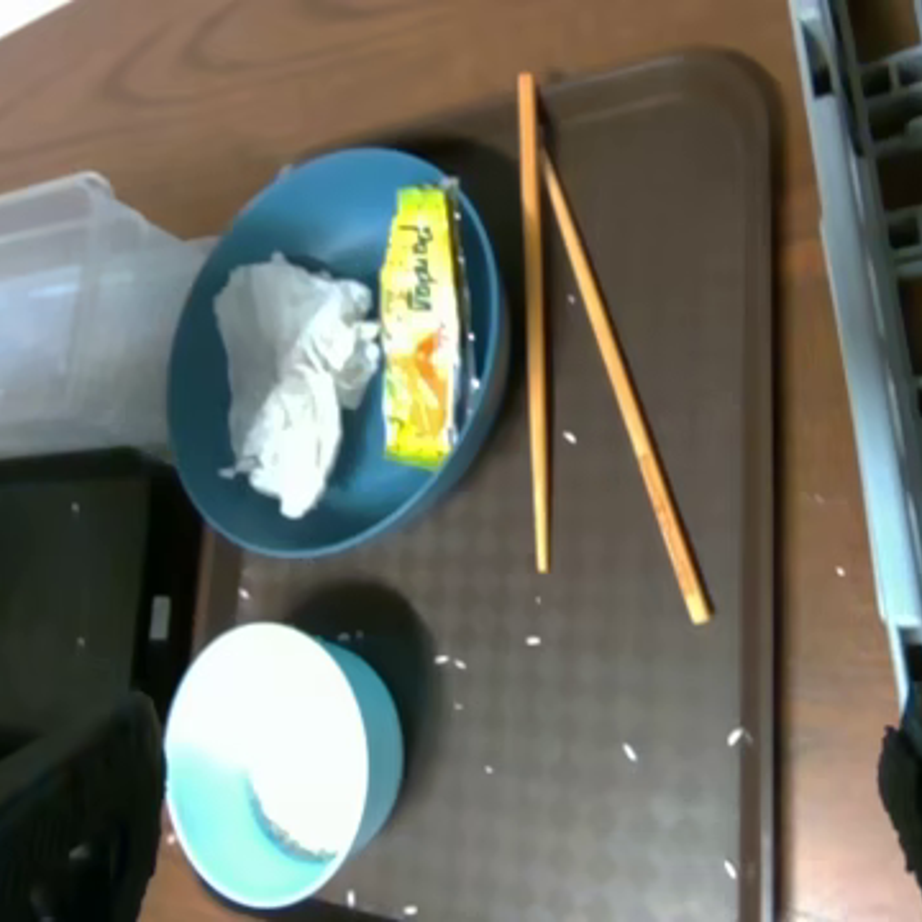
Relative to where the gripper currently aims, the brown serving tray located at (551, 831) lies 0.6in to the right and 8.5in down.
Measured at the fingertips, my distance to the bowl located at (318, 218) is 15.6in.
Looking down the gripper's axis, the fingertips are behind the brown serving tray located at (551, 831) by 7.0in.
